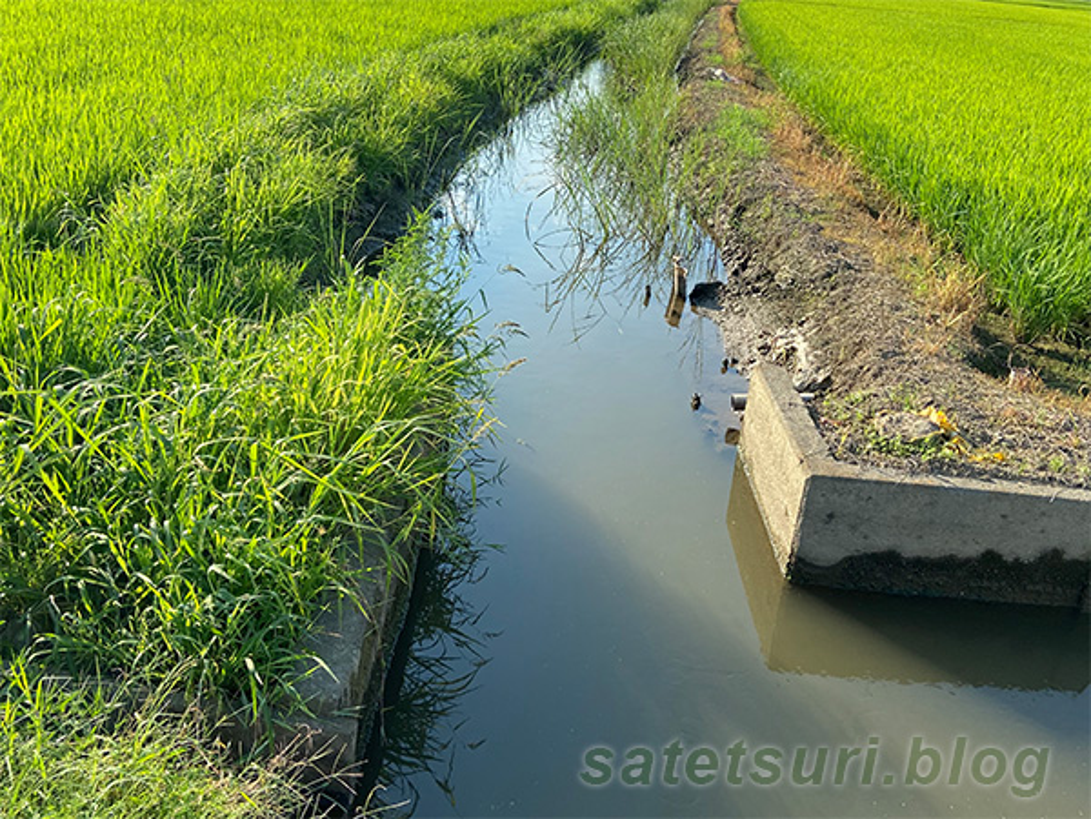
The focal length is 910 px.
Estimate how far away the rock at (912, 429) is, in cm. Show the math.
Endpoints: (874, 424), (941, 430)
Real size ~ 22.2 cm
Apparent size = sqrt((941 - 874)**2 + (430 - 424)**2) = 67 px
Depth = focal length * real size / apparent size = 910 * 22.2 / 67 = 301.5 cm
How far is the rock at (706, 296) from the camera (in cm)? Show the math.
Endpoints: (688, 295), (722, 295)
Real size ~ 20.2 cm
Apparent size = 722 - 688 = 34 px
Depth = focal length * real size / apparent size = 910 * 20.2 / 34 = 540.6 cm
